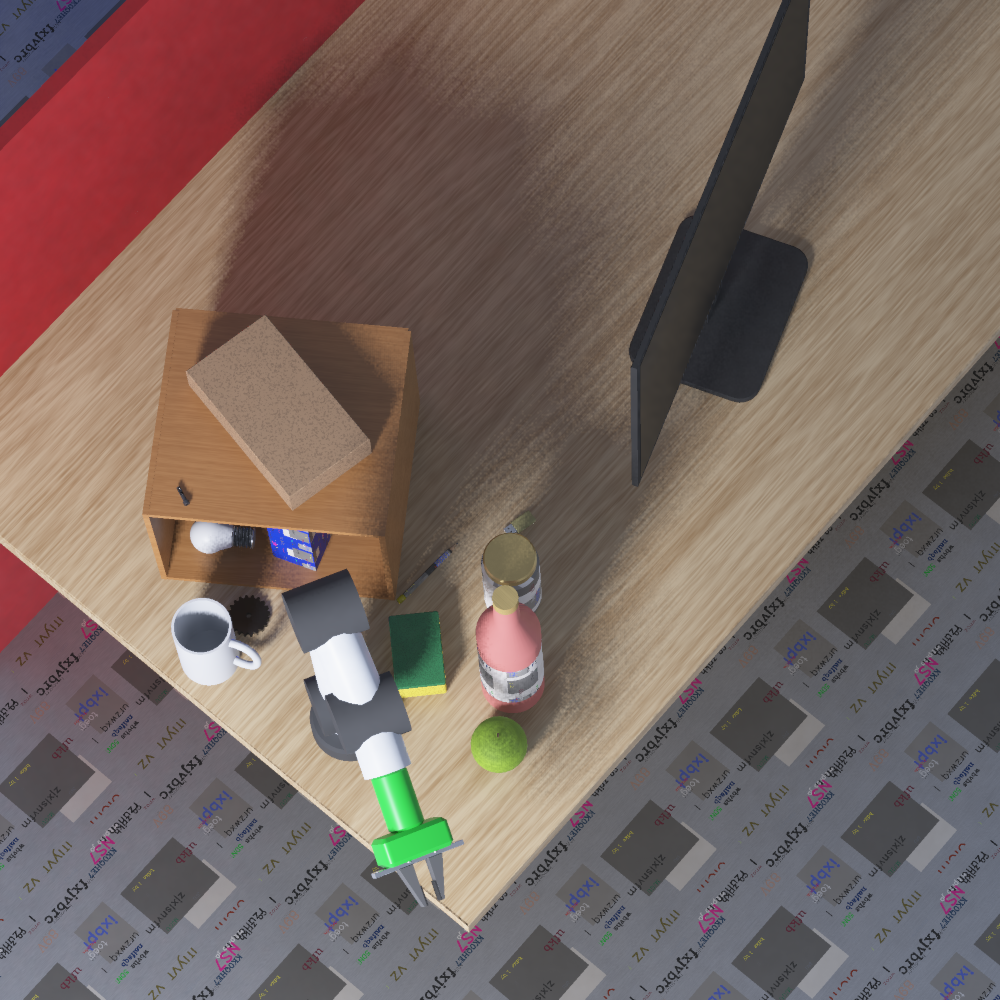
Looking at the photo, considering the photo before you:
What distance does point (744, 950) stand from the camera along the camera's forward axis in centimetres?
588.4

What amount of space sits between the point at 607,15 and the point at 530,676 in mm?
937

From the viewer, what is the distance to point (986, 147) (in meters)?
5.510

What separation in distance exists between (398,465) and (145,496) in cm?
30.3

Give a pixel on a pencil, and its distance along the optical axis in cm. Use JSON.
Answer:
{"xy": [426, 574], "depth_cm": 532.1}

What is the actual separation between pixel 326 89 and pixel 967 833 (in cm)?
134.0

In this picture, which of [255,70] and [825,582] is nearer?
[255,70]

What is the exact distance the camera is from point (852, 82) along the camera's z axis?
5.549m

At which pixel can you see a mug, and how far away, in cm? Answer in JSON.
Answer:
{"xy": [209, 642], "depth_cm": 530.1}

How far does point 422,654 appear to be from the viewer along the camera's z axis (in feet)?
17.228

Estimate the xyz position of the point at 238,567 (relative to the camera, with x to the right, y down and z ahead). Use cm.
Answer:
(-31.7, 8.2, 533.1)

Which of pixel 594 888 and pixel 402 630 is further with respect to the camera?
pixel 594 888

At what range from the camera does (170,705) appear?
6.035 m

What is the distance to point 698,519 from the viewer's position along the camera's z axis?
5342mm

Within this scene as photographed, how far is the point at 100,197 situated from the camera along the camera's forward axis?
5332 mm

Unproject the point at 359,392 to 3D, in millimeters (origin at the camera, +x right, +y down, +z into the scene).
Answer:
(-166, -127, 5181)

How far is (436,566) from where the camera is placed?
532.5cm

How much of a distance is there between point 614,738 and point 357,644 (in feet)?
1.464
